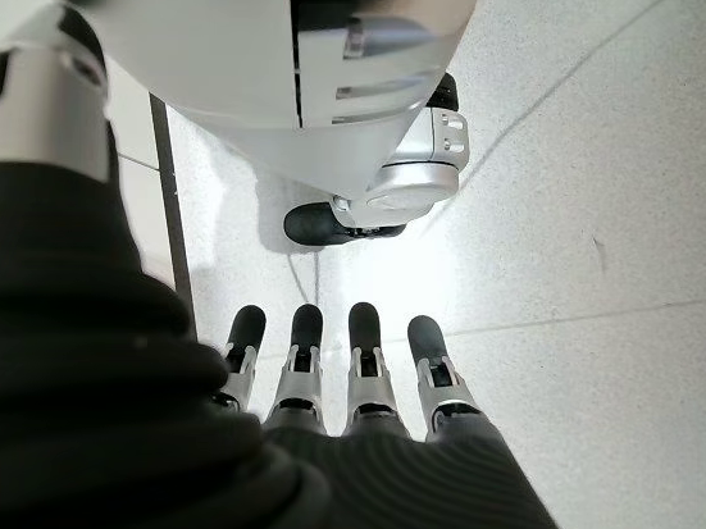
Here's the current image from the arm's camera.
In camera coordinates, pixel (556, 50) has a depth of 573 millimeters.
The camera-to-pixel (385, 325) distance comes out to 575 millimeters.
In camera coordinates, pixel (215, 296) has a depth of 564 millimeters.
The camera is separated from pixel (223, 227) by 562 millimeters.
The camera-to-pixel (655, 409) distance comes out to 584 millimeters.
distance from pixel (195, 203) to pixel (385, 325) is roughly 340 millimeters
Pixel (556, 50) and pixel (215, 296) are 613 millimeters apart.
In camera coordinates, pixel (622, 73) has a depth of 575 millimeters.
